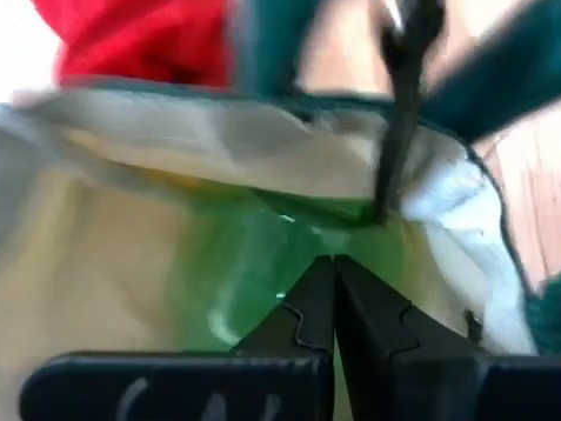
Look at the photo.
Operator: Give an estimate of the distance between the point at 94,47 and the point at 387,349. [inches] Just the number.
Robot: 6.6
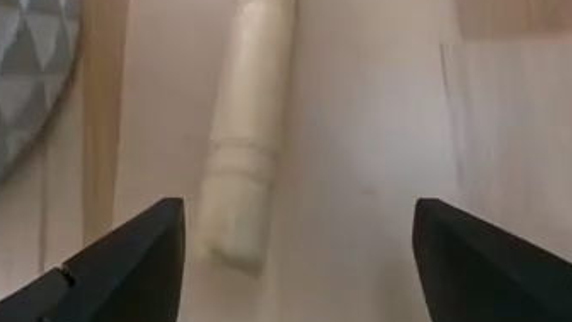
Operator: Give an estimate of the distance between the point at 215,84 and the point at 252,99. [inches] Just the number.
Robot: 0.8
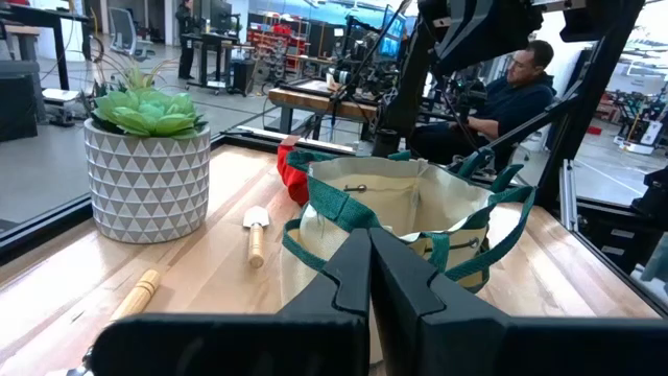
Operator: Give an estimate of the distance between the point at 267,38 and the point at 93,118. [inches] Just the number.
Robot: 170.8
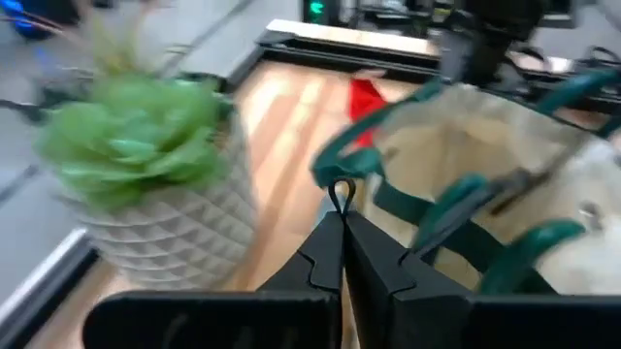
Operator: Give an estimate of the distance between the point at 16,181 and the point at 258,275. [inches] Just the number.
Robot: 71.9
